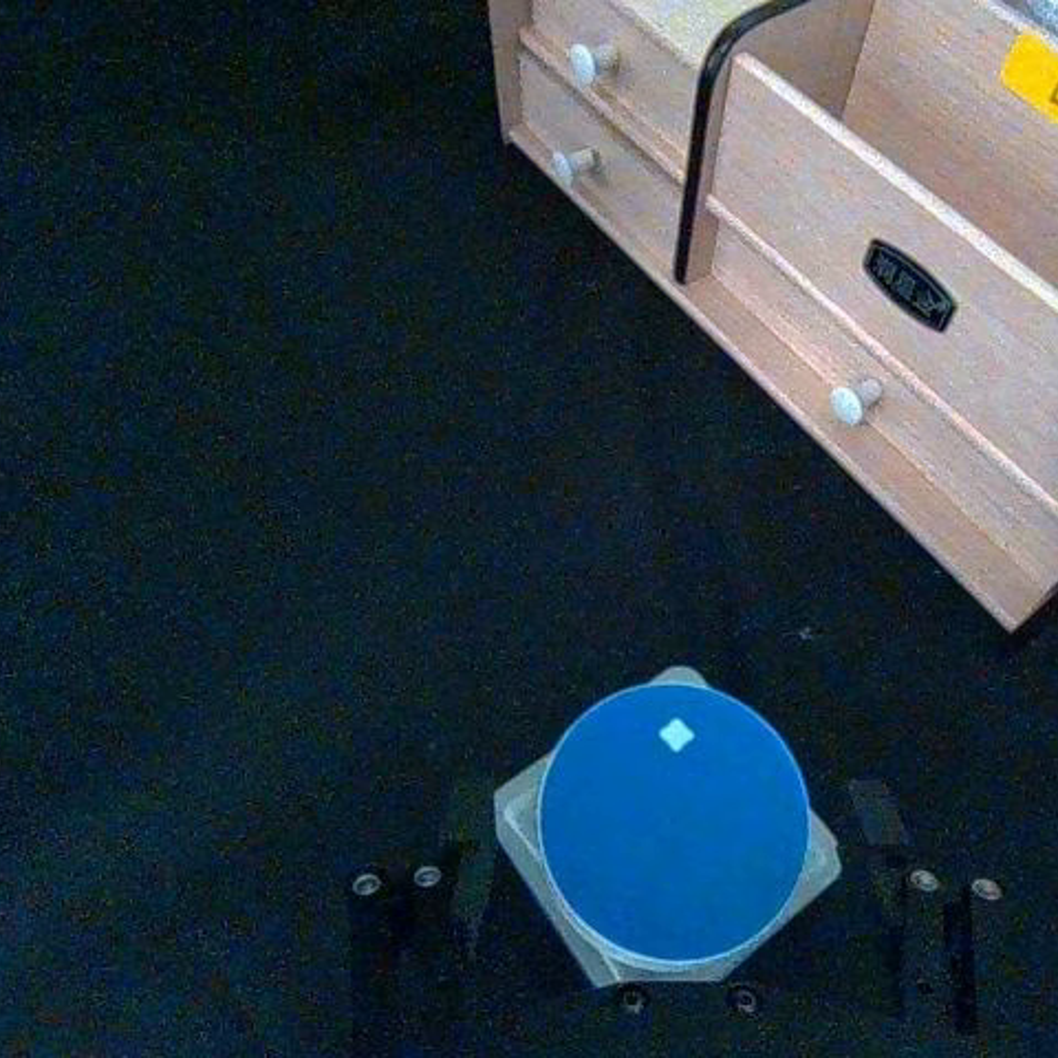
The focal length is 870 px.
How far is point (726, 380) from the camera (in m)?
0.296
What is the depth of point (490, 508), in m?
0.267
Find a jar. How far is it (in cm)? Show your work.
Position in the image: (673, 823)
Endpoints: (584, 712), (751, 956)
Apparent size = √((751 − 584)² + (956 − 712)²) = 296 px
Real size ≈ 5.6 cm
Distance = focal length × real size / apparent size = 870 × 5.6 / 296 = 16.5 cm
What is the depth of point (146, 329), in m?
0.297
